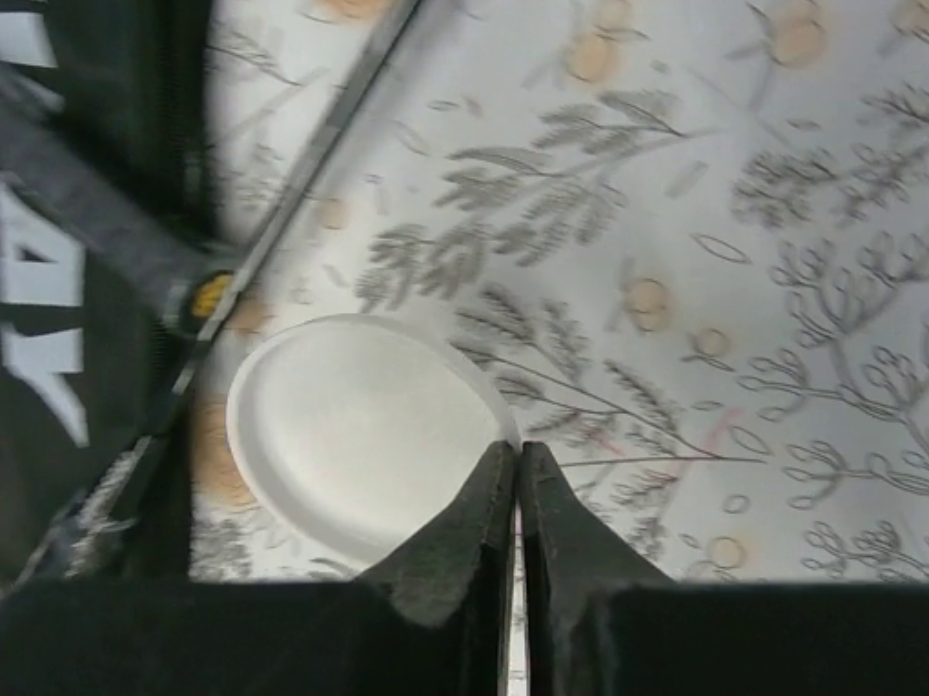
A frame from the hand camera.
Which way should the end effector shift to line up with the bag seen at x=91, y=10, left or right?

left

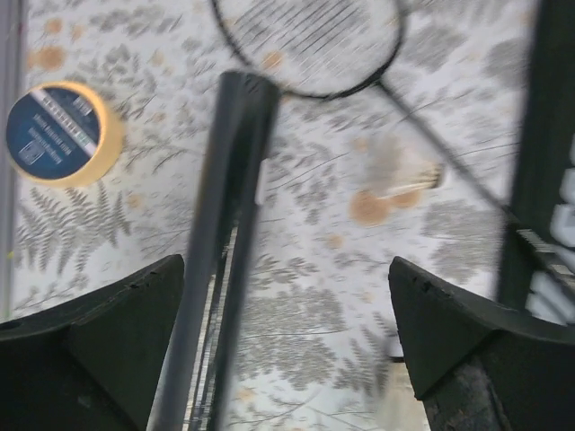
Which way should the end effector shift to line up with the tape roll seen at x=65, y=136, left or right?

left

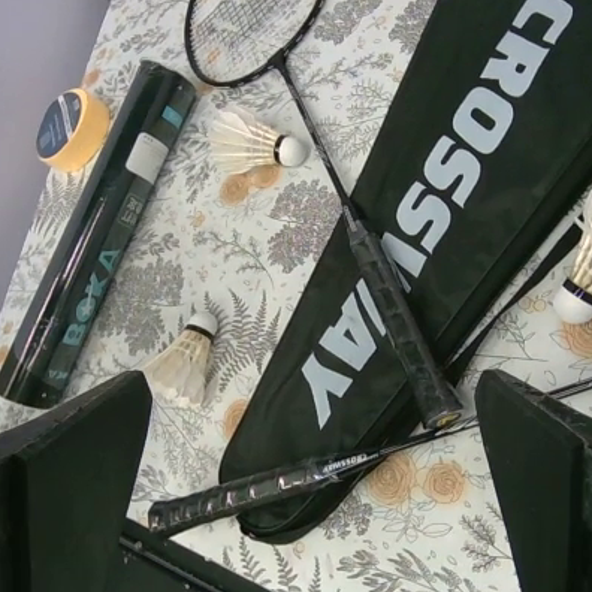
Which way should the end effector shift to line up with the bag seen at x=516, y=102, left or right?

right

